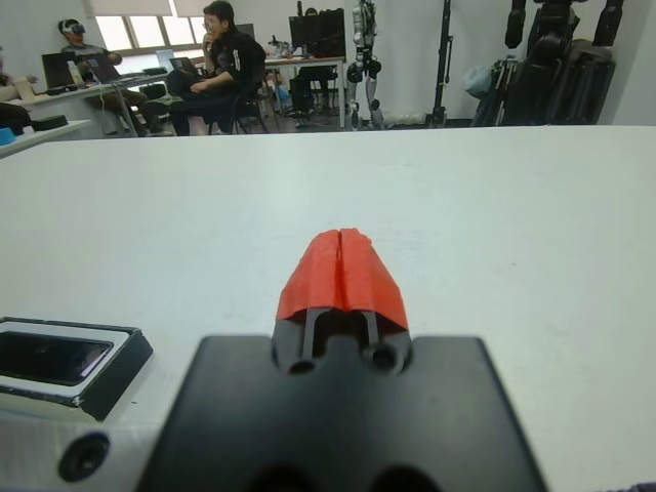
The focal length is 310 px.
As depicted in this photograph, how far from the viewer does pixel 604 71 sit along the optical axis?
6.728 feet

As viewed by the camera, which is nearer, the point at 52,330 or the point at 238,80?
the point at 52,330

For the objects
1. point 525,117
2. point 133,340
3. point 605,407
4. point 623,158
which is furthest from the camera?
point 525,117

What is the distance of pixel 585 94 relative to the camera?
6.970 feet

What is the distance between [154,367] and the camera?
0.592 ft

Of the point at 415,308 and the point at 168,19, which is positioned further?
the point at 168,19

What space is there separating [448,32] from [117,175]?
3534 millimetres

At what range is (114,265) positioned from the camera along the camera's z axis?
0.912 ft

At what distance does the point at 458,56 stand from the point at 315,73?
5.183 feet

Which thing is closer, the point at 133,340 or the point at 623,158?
the point at 133,340

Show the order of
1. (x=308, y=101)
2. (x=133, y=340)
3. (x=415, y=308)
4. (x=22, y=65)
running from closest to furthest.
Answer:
1. (x=133, y=340)
2. (x=415, y=308)
3. (x=22, y=65)
4. (x=308, y=101)

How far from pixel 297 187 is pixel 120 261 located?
0.738 feet

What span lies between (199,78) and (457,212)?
318.9 cm

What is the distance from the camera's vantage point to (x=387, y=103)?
3418 mm

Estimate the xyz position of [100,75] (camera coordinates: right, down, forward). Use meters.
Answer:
(-2.352, -1.887, 2.973)

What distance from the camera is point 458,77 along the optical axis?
3.129 m

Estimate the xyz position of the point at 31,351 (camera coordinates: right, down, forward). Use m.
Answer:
(-0.175, 0.049, 0.170)

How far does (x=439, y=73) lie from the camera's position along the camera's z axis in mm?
3087

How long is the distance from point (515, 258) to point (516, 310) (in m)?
0.065

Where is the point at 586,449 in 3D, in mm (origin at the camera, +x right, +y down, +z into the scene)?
(108, 80, 129)

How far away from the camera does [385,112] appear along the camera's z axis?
347.0cm

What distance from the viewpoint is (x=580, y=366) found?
163 mm
